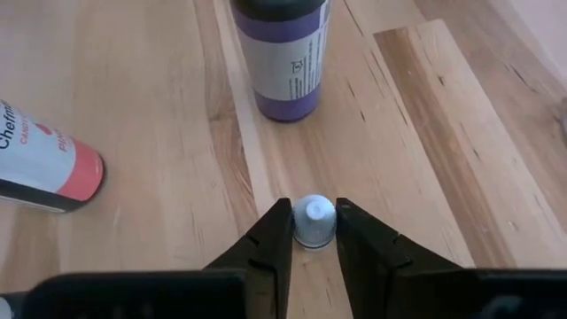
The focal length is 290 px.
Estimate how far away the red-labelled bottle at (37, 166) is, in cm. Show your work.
Real size ≈ 3.0 cm
Edge pixels: (20, 200), (57, 131)
Size in pixels = √((57 - 20)² + (200 - 131)²) = 78 px
Distance = focal length × real size / size in pixels = 290 × 3.0 / 78 = 11.2 cm
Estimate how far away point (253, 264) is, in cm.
6.0
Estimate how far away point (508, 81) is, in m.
0.156
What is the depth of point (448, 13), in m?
0.174
